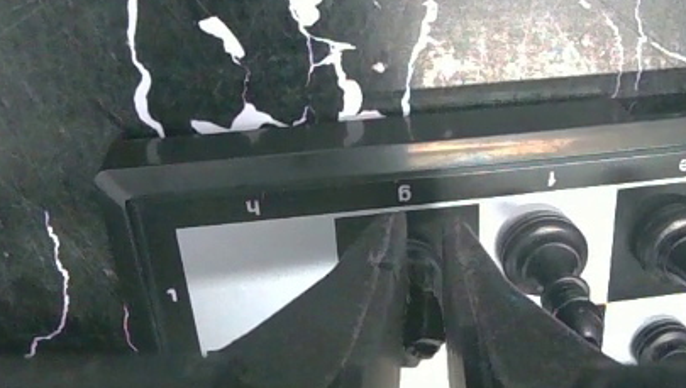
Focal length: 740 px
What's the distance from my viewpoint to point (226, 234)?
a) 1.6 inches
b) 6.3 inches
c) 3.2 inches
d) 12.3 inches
b

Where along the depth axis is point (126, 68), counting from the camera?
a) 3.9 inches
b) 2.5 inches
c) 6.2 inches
c

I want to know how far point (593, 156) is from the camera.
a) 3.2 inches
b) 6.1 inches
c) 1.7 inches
b

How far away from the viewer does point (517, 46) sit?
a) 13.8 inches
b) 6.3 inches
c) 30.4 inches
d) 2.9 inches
b

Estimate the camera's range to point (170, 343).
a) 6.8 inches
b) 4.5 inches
a

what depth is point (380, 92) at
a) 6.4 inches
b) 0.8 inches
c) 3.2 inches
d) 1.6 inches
a

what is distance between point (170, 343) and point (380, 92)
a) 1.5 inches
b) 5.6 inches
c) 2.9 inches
c

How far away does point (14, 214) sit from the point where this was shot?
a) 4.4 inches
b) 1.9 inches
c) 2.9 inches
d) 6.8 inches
d

